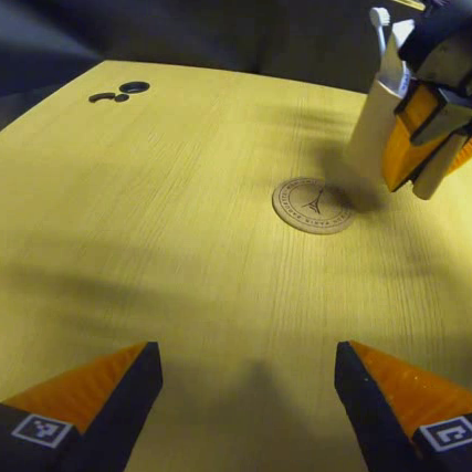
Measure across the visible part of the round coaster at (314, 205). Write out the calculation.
Real size ≈ 8.9 cm
Edge pixels: (275, 189), (349, 223)
Size in pixels = sqrt((349 - 275)^2 + (223 - 189)^2) = 81 px
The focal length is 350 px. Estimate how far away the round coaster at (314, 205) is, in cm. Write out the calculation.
Depth = focal length * real size / size in pixels = 350 * 8.9 / 81 = 38.5 cm
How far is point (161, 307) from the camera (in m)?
0.248
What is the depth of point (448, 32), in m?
0.161
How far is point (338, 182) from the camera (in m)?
0.402
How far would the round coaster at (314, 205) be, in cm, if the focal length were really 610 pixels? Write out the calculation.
Depth = focal length * real size / size in pixels = 610 * 8.9 / 81 = 67.0 cm
